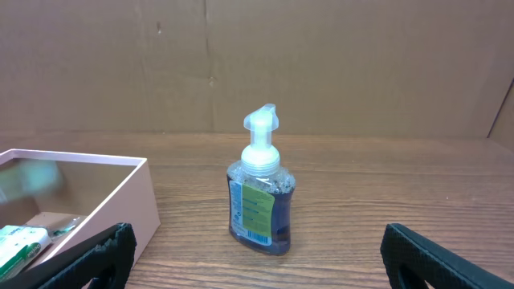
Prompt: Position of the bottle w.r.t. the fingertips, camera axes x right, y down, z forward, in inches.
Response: [0.3, 0.2, 7.1]

